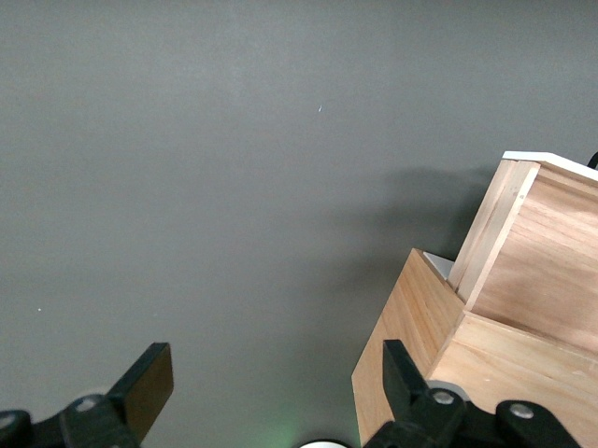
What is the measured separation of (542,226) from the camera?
0.44 meters

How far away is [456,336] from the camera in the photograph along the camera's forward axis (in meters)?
0.37

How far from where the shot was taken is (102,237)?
586 mm

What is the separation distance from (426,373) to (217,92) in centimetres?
45.3

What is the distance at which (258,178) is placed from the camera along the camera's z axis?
548mm

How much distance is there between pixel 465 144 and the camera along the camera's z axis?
520mm

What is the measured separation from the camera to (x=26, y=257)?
602 millimetres

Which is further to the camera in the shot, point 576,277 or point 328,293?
point 328,293

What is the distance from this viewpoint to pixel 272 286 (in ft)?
1.96

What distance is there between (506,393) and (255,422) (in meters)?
0.47

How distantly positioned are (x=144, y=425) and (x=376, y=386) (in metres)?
0.46

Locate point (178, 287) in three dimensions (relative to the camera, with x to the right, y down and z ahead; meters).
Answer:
(-0.206, 0.099, 0.606)

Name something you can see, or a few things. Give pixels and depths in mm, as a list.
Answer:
- grey table [234, 140]: 533 mm

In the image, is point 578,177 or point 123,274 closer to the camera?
point 578,177

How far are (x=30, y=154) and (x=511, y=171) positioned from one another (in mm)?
670

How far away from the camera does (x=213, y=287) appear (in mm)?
603

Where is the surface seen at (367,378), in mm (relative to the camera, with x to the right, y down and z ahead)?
(103, 236, 566)

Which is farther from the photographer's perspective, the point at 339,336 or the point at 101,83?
the point at 339,336
